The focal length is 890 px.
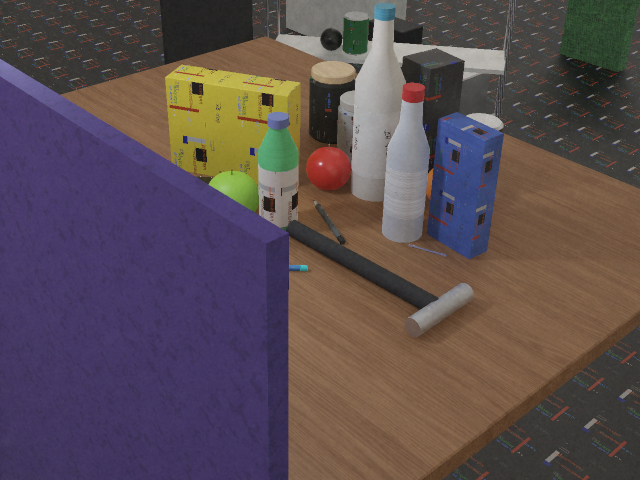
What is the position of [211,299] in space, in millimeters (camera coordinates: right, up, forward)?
(-81, -44, 662)

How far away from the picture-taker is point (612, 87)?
13.613 feet

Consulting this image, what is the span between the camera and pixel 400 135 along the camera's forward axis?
1222 millimetres

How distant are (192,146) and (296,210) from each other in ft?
0.805

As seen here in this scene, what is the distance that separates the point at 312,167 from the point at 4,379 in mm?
550

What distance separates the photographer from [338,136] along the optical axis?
1.469m

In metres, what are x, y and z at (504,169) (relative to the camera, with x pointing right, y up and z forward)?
(0.312, 0.119, 1.499)

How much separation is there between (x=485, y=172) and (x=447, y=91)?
210mm

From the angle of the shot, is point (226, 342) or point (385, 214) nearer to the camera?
point (226, 342)

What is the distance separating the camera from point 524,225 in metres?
1.345

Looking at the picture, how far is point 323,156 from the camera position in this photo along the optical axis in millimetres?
1389

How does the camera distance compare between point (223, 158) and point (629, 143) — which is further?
point (629, 143)

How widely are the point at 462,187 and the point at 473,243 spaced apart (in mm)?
84

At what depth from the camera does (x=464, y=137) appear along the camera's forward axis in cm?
119.0

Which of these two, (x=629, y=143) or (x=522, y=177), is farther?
(x=629, y=143)

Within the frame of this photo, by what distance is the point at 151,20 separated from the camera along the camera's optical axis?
4.819m

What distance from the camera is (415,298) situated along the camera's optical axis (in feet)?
3.767
